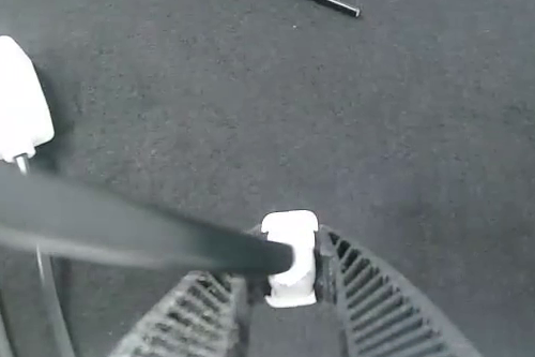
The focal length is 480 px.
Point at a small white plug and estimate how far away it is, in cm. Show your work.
Position in the image: (21, 125)
Edge pixels: (21, 49), (21, 154)
Apparent size = 154 - 49 = 105 px
Real size ~ 4.8 cm
Depth = focal length * real size / apparent size = 480 * 4.8 / 105 = 21.9 cm
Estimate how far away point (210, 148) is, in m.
0.224
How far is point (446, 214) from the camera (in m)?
0.219
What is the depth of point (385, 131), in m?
0.231
